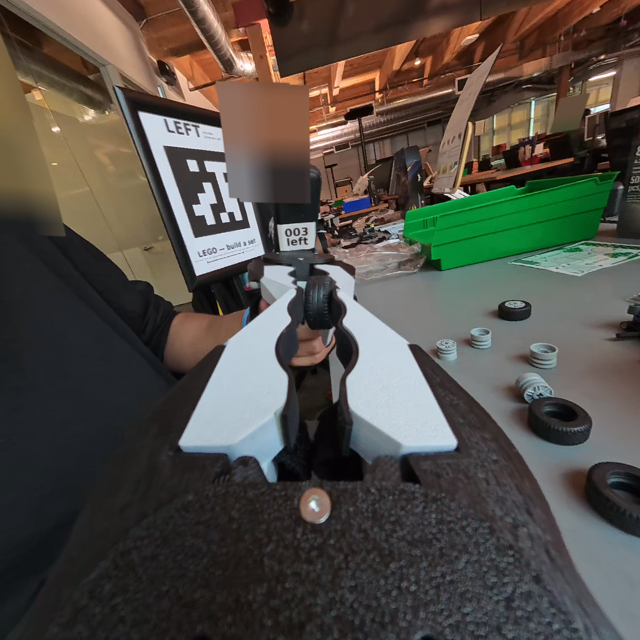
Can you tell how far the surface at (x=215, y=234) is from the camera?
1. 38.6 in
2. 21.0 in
2

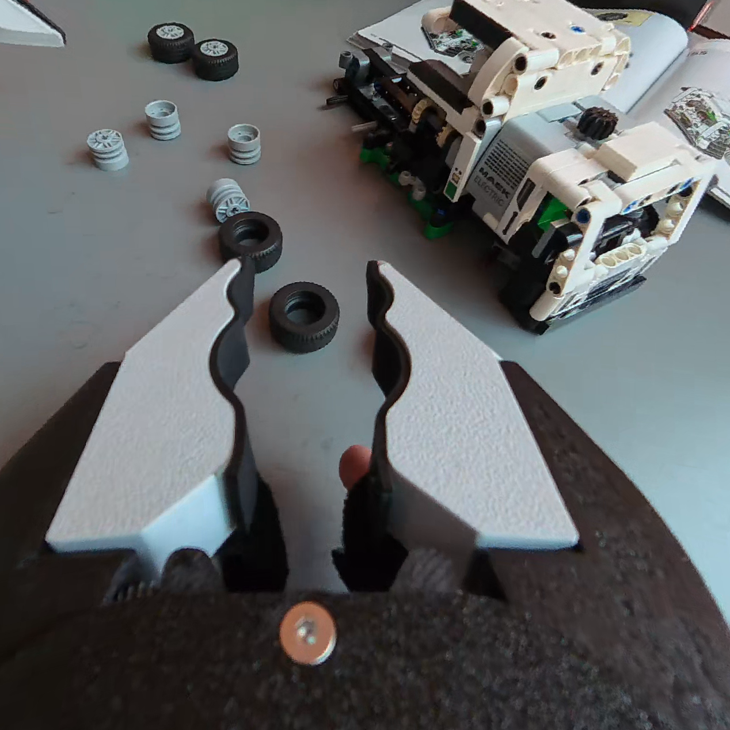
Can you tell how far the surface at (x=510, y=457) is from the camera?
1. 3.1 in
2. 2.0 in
1

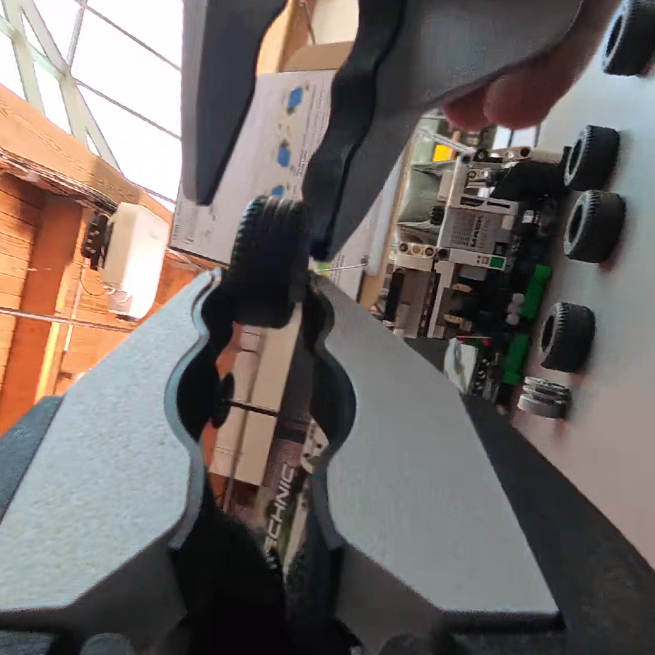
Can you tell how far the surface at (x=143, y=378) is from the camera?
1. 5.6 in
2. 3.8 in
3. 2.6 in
2

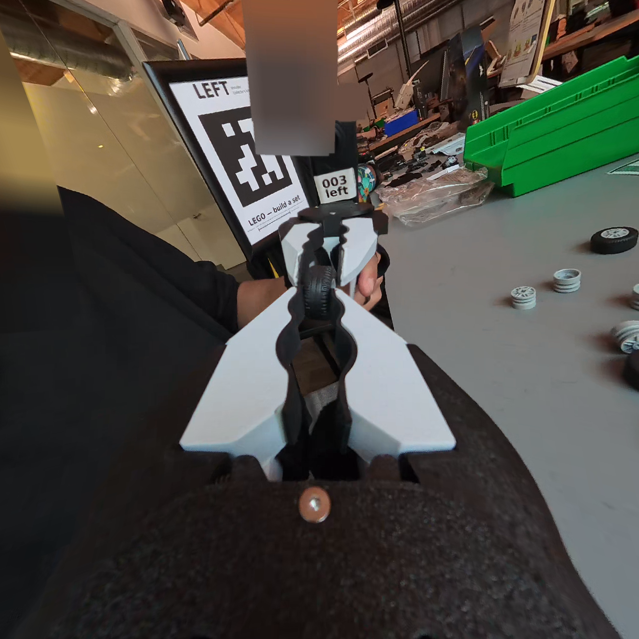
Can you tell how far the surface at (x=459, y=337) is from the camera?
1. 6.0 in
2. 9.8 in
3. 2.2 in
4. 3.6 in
2

